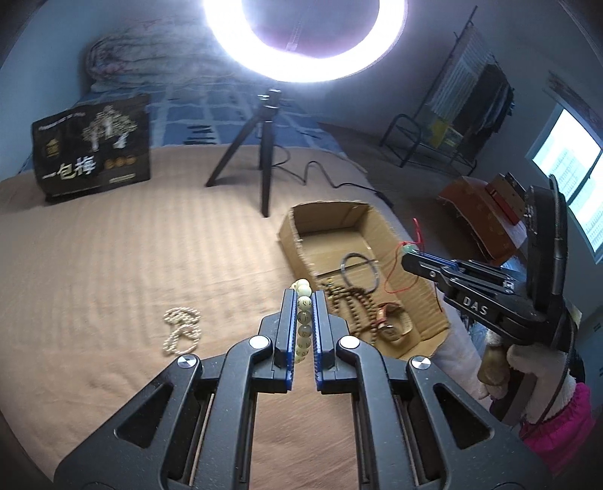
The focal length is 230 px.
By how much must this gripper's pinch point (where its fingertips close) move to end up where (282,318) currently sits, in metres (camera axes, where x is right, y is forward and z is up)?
(-0.008, -0.037, 0.001)

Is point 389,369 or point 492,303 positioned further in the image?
point 492,303

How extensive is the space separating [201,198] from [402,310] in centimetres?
36.6

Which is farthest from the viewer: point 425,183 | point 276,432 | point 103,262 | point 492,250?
point 425,183

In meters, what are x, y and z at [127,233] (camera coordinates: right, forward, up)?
(-0.252, 0.265, 0.007)

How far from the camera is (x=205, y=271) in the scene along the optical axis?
0.279 metres

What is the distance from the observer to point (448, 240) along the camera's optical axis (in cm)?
124.4

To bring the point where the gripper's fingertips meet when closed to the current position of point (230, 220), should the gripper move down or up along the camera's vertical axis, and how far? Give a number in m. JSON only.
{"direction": "up", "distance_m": 0.061}

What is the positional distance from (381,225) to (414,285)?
0.116 metres

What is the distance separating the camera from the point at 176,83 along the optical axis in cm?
71.4

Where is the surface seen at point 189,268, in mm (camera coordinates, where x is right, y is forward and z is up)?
(-146, 274, -39)

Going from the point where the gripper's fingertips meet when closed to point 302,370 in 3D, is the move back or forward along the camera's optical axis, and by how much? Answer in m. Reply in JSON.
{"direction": "forward", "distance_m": 0.108}

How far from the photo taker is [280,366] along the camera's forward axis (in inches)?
2.79

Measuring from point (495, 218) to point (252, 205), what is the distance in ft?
5.075

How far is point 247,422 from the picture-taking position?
44 mm

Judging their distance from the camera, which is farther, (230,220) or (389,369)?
(230,220)

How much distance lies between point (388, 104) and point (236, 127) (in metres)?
1.788

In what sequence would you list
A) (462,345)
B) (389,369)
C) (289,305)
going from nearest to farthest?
(389,369) < (289,305) < (462,345)

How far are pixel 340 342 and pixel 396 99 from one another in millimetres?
2288

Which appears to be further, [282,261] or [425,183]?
[425,183]

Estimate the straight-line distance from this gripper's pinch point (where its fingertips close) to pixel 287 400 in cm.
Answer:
16.5

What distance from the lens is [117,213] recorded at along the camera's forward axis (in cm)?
27.6

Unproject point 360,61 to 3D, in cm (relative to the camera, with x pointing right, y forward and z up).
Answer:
(8.3, 25.3, 25.1)

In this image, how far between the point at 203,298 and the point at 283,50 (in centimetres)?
33.1

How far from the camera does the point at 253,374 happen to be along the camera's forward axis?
6.6cm

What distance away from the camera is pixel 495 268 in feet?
0.557

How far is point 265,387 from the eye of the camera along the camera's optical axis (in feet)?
0.215
